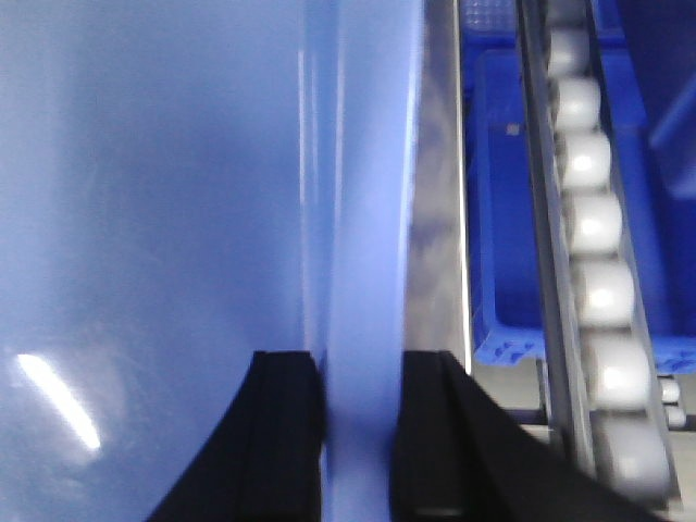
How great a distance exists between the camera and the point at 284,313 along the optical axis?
21.0 cm

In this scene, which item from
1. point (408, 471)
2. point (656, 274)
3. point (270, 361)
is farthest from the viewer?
point (656, 274)

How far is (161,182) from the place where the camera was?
8.95 inches

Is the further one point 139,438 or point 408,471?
point 139,438

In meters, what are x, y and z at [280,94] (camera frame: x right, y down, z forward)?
(-0.028, -0.062, 0.225)

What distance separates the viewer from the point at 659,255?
81.6 centimetres

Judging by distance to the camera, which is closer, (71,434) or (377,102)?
(377,102)

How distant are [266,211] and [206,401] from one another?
0.259ft

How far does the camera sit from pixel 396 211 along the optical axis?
0.335 feet

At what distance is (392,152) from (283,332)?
0.408 feet

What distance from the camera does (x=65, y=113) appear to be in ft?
0.749

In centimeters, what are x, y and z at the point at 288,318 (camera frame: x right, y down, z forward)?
(-2.3, 2.9, 20.9)

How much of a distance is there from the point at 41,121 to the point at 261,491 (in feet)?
0.695

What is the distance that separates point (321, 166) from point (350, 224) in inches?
4.53

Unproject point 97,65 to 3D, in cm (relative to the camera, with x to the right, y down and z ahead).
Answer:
(-10.5, -7.5, 22.8)

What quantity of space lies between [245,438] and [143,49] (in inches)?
7.69

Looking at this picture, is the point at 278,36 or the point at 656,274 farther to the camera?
the point at 656,274

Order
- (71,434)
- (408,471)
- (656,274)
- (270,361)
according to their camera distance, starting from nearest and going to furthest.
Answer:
(408,471) → (270,361) → (71,434) → (656,274)

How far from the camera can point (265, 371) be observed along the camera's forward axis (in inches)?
4.08

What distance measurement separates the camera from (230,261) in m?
0.217

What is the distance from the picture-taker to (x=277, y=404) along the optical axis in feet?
0.305

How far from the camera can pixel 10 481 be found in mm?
204
